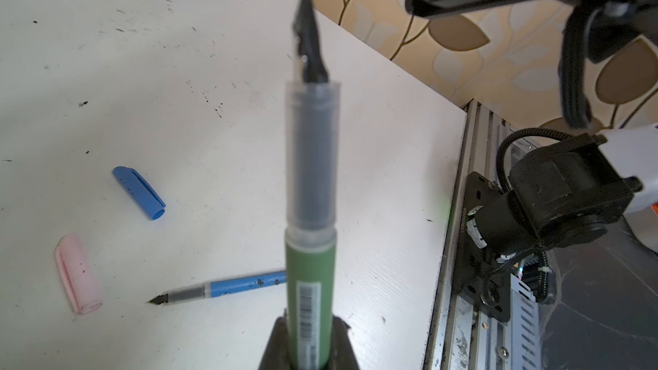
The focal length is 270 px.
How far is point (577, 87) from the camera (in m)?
0.106
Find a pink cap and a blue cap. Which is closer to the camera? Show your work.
Pink cap: pixel (78, 277), depth ≈ 20.0 cm
Blue cap: pixel (135, 184), depth ≈ 24.8 cm
Comparison: 20.0 < 24.8
Closer: pink cap
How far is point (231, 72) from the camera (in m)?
0.372
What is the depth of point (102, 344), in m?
0.194
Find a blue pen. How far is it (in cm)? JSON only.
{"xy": [213, 289], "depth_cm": 22.7}
